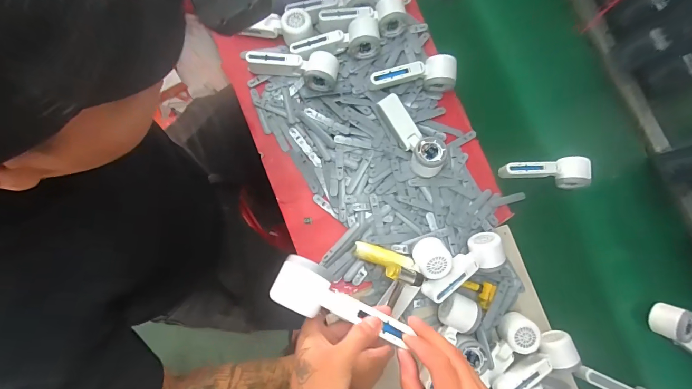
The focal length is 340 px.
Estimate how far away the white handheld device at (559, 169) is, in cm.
66.0
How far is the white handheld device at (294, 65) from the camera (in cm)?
62.9
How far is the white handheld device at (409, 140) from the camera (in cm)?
61.5
